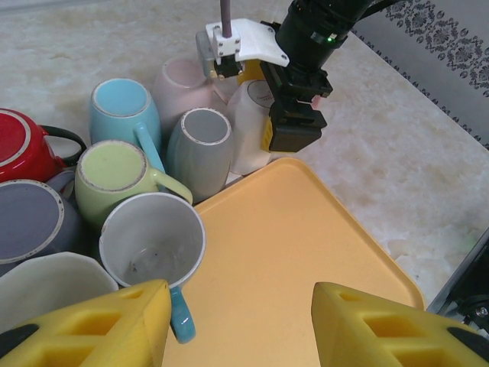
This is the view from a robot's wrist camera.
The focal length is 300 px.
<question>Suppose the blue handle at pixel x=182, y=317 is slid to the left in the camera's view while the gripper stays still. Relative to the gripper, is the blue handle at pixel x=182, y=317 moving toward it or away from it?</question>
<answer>away from it</answer>
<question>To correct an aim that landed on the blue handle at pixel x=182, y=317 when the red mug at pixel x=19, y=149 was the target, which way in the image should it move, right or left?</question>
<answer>left</answer>
